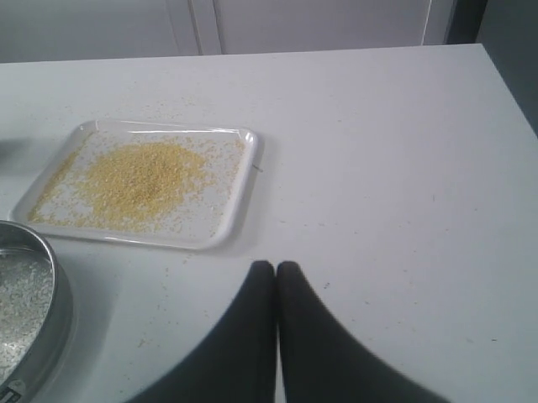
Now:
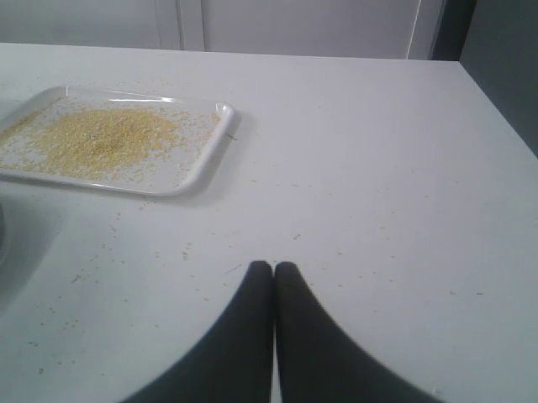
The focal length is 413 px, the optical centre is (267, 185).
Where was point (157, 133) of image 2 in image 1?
[188, 170]
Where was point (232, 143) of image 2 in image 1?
[258, 175]
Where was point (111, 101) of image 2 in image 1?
[140, 133]
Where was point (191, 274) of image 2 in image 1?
hidden
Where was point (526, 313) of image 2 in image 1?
[535, 358]
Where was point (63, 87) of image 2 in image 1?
[93, 121]
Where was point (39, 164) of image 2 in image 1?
[88, 218]
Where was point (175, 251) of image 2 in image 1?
[220, 308]
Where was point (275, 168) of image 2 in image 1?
[301, 204]
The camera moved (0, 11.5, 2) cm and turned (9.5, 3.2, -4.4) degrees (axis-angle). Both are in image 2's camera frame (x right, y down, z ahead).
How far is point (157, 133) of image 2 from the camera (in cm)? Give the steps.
Match in image 1: (188, 170)
Lens distortion: small
Without the rotation = (188, 170) rotated by (-9.5, -3.2, 4.4) degrees = (162, 232)
Disparity in y = 232 - 133 = 99 px
Pixels from centre = 232 - 185 = 47 px
Depth = (focal length × move down - pixels from centre × move ahead) / disparity = (413 × 11.5 - 47 × 2) / 99 = (4749.5 - 94) / 99 = 4655.5 / 99 = 47.0 cm
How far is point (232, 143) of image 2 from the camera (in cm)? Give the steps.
Match in image 1: (258, 175)
Lens distortion: small
Without the rotation = (258, 175) rotated by (-9.5, -3.2, 4.4) degrees = (233, 242)
Disparity in y = 242 - 143 = 99 px
Pixels from centre = 242 - 185 = 57 px
Depth = (focal length × move down - pixels from centre × move ahead) / disparity = (413 × 11.5 - 57 × 2) / 99 = (4749.5 - 114) / 99 = 4635.5 / 99 = 46.8 cm
